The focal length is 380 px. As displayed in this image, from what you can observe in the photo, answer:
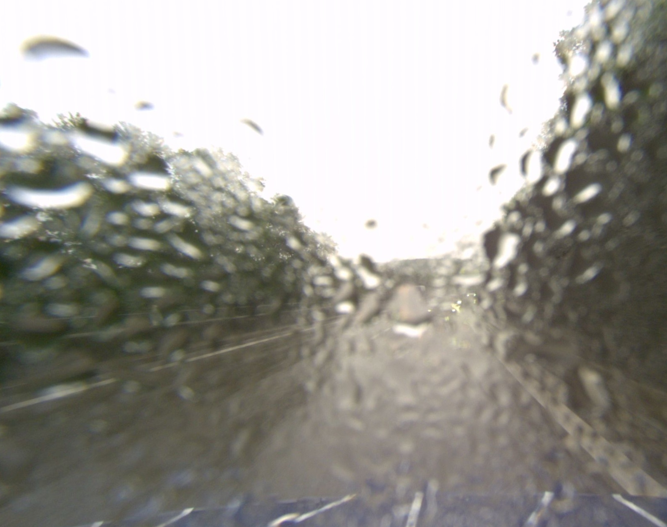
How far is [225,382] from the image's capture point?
27.4ft

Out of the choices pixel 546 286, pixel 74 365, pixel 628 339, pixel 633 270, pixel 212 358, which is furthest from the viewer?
pixel 212 358

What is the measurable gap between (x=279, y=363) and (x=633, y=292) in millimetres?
8284

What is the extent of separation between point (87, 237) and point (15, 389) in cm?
1194

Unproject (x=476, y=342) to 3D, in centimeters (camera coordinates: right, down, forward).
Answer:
(475, 261, 1192)

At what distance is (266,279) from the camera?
31.5 meters

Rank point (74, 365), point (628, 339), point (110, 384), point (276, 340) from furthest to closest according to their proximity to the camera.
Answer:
point (276, 340) > point (74, 365) > point (110, 384) > point (628, 339)

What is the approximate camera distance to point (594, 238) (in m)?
7.68

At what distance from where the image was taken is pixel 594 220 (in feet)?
26.3

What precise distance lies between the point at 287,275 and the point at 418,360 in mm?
28930

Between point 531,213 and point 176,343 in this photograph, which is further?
point 531,213

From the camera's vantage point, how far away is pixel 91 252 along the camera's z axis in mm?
19485

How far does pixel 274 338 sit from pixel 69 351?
764cm

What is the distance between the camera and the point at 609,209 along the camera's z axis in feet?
23.9

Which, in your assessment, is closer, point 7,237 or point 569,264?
point 569,264

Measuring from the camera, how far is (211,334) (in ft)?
48.9

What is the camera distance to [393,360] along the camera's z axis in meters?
9.35

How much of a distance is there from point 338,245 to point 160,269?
71.0ft

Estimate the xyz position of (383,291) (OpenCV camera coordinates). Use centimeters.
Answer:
(913, 491, 6666)

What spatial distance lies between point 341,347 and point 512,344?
5.46 metres

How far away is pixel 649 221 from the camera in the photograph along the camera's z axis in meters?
5.48

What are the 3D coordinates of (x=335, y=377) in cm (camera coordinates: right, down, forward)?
(9, 238, 808)

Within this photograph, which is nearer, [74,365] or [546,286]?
[74,365]
